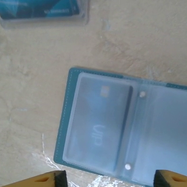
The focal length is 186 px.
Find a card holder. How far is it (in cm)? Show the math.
Location: (143, 127)
Edge pixels: (131, 182), (150, 80)
Size in the image = √((150 − 131)² + (182 − 80)²) = 104 px
Real size ≈ 10.3 cm
Distance from the camera = focal length × real size / size in the image = 186 × 10.3 / 104 = 18.4 cm
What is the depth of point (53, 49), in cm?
20.7
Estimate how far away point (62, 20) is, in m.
0.20
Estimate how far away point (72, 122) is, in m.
0.20
